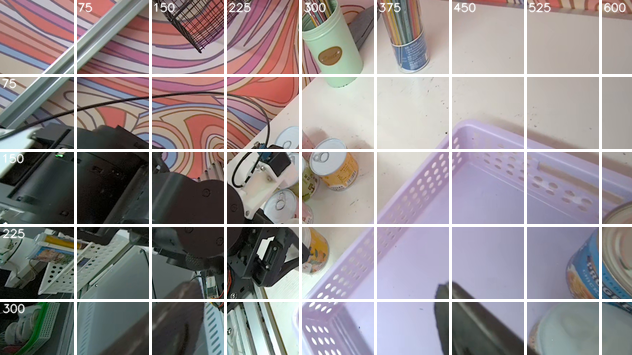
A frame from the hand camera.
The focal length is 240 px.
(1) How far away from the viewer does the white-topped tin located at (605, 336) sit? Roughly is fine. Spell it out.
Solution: Eighteen centimetres
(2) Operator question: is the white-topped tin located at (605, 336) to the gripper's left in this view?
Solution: No
